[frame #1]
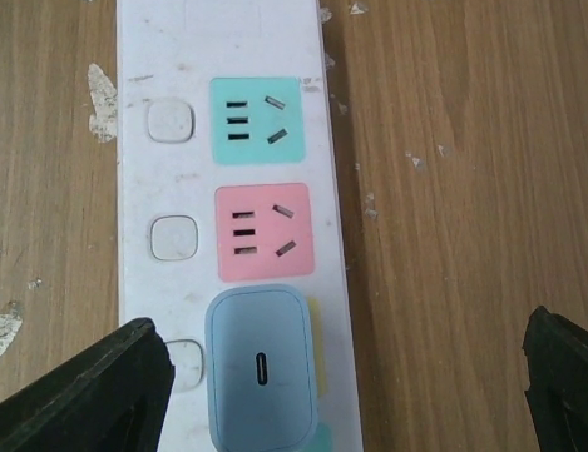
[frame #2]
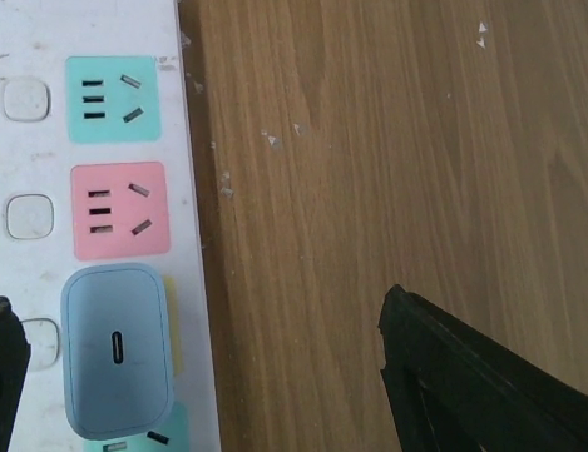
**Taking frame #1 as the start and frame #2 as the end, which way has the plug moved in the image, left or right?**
left

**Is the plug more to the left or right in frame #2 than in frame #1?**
left

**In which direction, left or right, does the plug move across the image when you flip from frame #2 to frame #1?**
right

